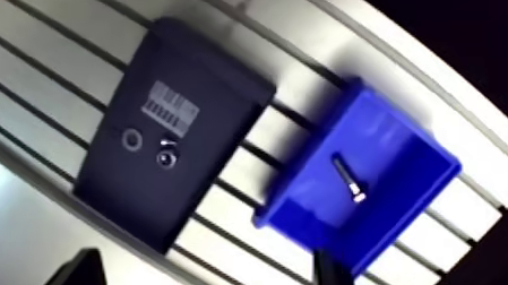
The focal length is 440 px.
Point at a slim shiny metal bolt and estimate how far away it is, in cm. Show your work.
Position in the image: (338, 163)
Edge pixels: (335, 155), (361, 200)
Span in pixels = sqrt((361 - 335)^2 + (200 - 155)^2) = 52 px
Real span ≈ 4.9 cm
Depth = focal length * real span / span in pixels = 440 * 4.9 / 52 = 41.5 cm
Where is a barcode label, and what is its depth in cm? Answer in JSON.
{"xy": [166, 108], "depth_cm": 39.5}
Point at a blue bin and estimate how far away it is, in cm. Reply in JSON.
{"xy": [404, 167], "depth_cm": 40.0}
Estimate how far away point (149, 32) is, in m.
0.341
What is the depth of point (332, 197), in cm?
42.6
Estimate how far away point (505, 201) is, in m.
0.406
